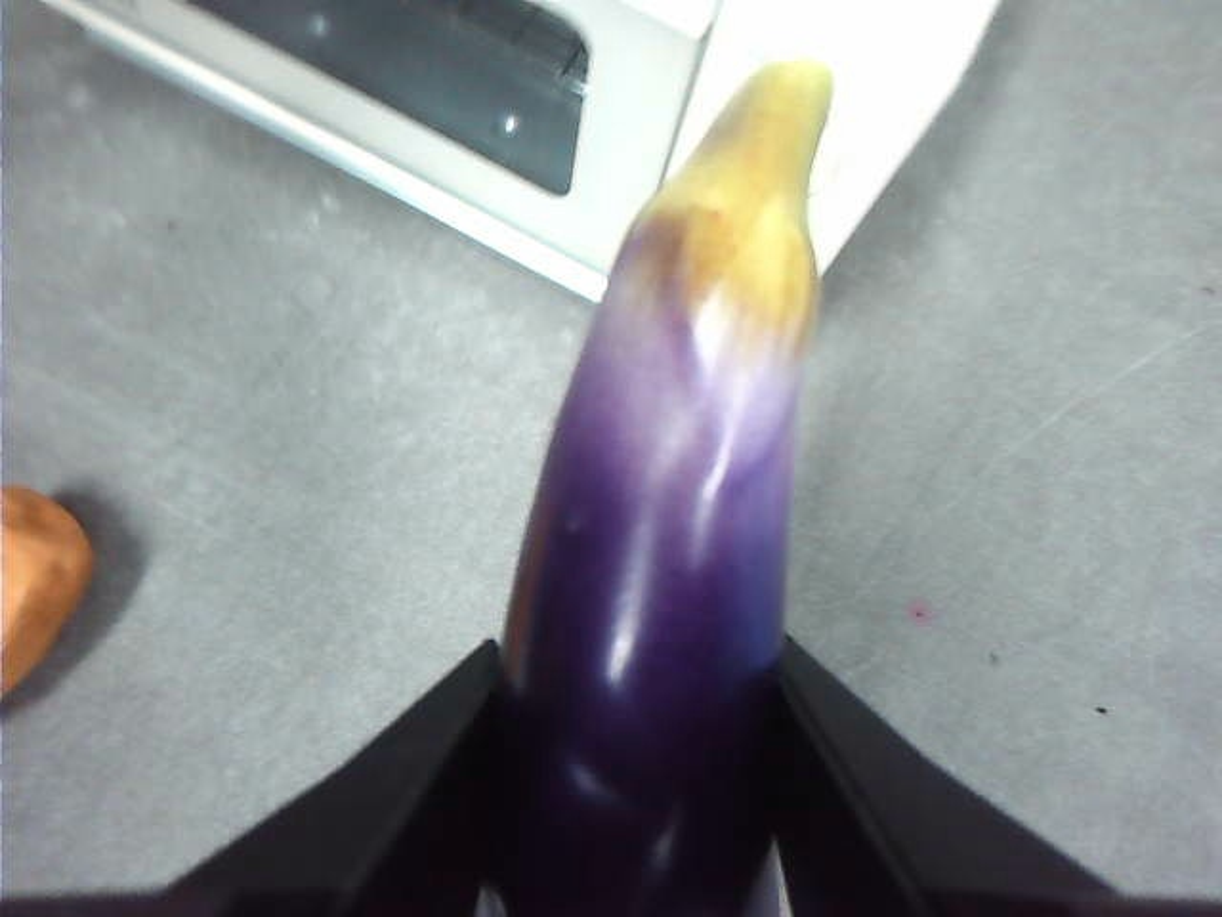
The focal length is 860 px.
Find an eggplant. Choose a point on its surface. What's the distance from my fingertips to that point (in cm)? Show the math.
Where the fingertips would meet: pixel (633, 662), depth ~ 12.3 cm
Eggplant: pixel (642, 621), depth ~ 8.6 cm
Ahead = object depth - fingertip depth = 8.6 - 12.3 = -3.7 cm
Right of the fingertips ~ 0.1 cm
Down from the fingertips ~ -1.3 cm
Distance = sqrt(ahead**2 + right**2 + down**2) = sqrt((-3.7)**2 + 0.1**2 + (-1.3)**2) = 3.9 cm
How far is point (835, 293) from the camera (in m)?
0.433
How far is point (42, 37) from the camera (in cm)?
40.5
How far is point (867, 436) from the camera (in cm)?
40.8
